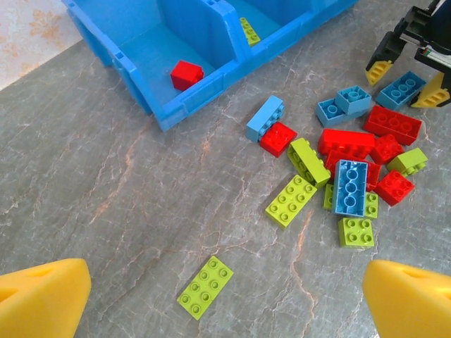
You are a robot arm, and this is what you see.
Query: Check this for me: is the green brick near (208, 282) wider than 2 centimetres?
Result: Yes
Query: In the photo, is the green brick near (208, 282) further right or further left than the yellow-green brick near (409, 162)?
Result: Left
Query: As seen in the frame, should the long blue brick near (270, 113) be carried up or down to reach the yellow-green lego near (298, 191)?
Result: Down
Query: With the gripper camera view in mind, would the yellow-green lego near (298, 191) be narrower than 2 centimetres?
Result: No
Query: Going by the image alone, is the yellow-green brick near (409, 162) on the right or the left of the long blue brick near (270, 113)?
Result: Right
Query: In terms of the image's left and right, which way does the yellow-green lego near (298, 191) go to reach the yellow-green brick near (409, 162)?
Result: Right
